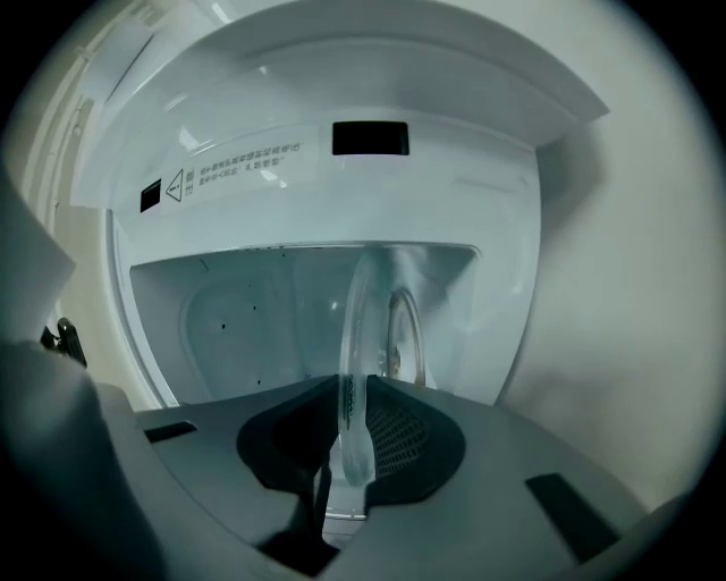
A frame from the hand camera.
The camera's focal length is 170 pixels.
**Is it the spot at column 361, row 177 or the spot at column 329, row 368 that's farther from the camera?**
spot at column 329, row 368

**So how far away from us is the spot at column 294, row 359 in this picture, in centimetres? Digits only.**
31.1

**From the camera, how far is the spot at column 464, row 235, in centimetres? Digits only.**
4.4

